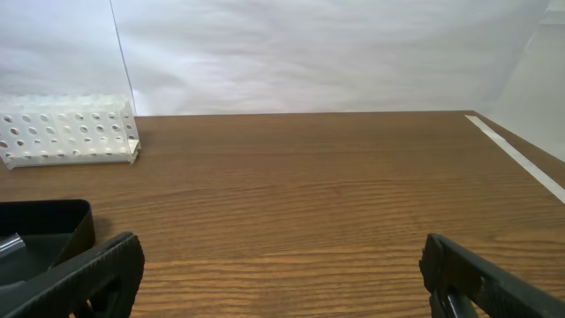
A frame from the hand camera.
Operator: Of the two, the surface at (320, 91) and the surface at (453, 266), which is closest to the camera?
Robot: The surface at (453, 266)
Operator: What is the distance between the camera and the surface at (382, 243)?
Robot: 329mm
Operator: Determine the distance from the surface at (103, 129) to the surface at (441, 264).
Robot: 456mm
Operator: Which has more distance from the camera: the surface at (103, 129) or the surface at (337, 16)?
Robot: The surface at (337, 16)
